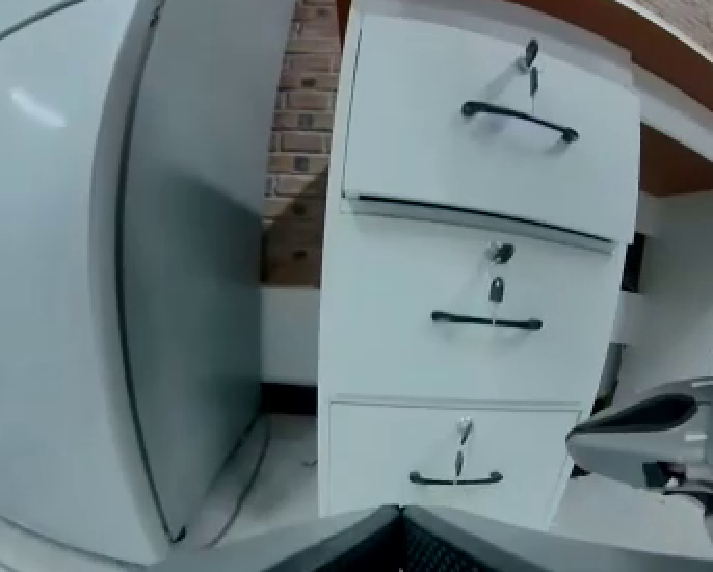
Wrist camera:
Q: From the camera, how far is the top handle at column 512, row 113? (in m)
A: 0.246 m from the camera.
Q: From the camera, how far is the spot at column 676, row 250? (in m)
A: 0.601 m from the camera.
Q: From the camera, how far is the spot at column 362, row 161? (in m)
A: 0.268 m from the camera.
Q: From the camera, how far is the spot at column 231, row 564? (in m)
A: 0.056 m from the camera.
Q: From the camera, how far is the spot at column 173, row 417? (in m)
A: 0.371 m from the camera.
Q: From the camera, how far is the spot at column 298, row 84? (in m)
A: 0.811 m from the camera.
